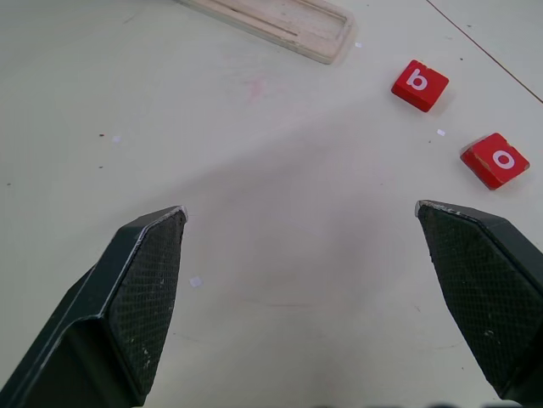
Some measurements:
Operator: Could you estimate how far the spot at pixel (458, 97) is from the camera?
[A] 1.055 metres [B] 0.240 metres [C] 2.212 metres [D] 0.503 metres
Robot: B
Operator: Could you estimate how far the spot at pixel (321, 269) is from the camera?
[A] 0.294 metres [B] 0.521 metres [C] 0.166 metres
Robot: C
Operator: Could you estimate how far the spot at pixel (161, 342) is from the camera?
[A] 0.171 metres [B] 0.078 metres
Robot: B
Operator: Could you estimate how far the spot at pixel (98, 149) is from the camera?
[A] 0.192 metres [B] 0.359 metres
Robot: A
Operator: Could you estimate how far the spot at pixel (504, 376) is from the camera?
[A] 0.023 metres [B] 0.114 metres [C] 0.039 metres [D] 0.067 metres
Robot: D
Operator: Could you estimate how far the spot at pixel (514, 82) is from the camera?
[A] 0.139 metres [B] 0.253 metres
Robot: B
